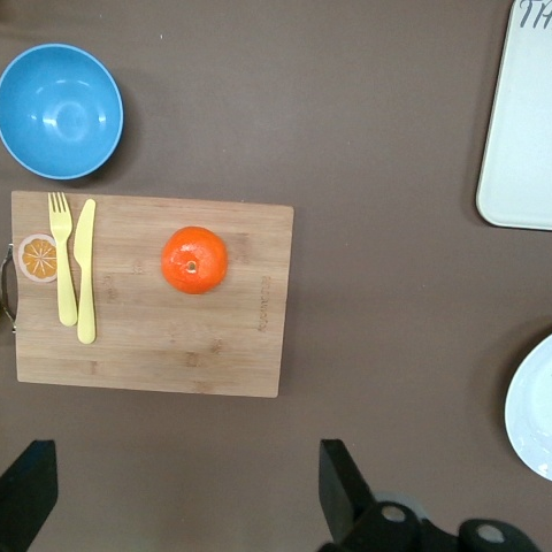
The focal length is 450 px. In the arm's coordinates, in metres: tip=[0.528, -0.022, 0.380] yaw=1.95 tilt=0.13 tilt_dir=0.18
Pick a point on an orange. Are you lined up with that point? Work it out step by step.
Orange: at (194, 261)
Going straight down, the gripper lands at: (215, 273)
Offset right in the picture ≈ -0.022 m
Offset up in the picture ≈ 0.014 m
Picture right, in the arm's axes = (cos(yaw), sin(yaw)) = (cos(1.95), sin(1.95)) = (-0.370, 0.929)
Picture up, in the arm's axes = (-sin(yaw), cos(yaw)) = (-0.929, -0.370)
Move = offset right × picture right + offset up × picture up = -0.022 × (-0.370, 0.929) + 0.014 × (-0.929, -0.370) = (-0.005, -0.026) m
New position = tip + move = (0.528, -0.022) + (-0.005, -0.026) = (0.523, -0.048) m
Distance to move = √((-0.005)² + (-0.026)²) = 0.026 m
Lined up (within 0.02 m)? 0.026 ≥ 0.02, so no
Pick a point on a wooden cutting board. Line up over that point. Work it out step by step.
Wooden cutting board: at (163, 339)
Going straight down, the gripper lands at: (215, 273)
Offset right in the picture ≈ -0.068 m
Offset up in the picture ≈ -0.092 m
Picture right, in the arm's axes = (cos(yaw), sin(yaw)) = (cos(1.95), sin(1.95)) = (-0.370, 0.929)
Picture up, in the arm's axes = (-sin(yaw), cos(yaw)) = (-0.929, -0.370)
Move = offset right × picture right + offset up × picture up = -0.068 × (-0.370, 0.929) + (-0.092) × (-0.929, -0.370) = (0.111, -0.029) m
New position = tip + move = (0.528, -0.022) + (0.111, -0.029) = (0.639, -0.051) m
Distance to move = √(0.111² + (-0.029)²) = 0.115 m
Already lined up (within 0.02 m)? 0.115 ≥ 0.02, so no
